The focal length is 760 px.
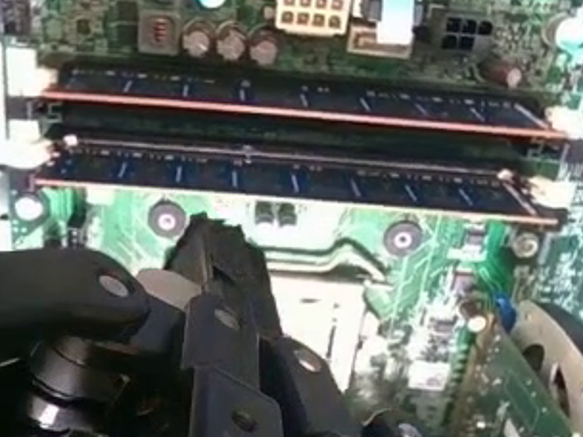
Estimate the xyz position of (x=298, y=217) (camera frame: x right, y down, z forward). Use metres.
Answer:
(0.002, 0.000, 0.240)

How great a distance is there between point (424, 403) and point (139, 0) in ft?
0.55

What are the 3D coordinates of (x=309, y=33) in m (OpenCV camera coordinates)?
(0.004, -0.049, 0.209)

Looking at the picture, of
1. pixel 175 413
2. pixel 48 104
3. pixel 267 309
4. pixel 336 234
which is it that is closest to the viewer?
pixel 175 413

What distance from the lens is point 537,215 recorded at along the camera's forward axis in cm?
21.0

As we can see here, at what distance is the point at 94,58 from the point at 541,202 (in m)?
0.13

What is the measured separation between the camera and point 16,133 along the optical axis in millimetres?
214

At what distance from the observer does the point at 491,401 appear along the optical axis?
0.24 metres

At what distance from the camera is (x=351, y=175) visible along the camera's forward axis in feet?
0.70

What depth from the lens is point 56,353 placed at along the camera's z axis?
100 mm

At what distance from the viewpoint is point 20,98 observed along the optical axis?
0.657 feet

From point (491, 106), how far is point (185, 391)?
0.15 m

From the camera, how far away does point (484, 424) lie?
24.5 cm

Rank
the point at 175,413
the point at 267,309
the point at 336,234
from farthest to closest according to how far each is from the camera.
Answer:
the point at 336,234 > the point at 267,309 > the point at 175,413

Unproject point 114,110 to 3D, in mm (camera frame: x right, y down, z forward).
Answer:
(-49, -30, 209)

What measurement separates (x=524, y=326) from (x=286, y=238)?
76mm

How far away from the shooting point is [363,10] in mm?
206

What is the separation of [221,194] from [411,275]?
0.08 meters

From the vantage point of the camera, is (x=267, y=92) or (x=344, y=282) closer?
(x=267, y=92)

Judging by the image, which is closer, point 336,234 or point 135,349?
point 135,349

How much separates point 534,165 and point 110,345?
0.17 meters

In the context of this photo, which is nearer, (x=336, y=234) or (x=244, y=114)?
(x=244, y=114)

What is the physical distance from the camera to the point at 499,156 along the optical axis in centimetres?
23.4
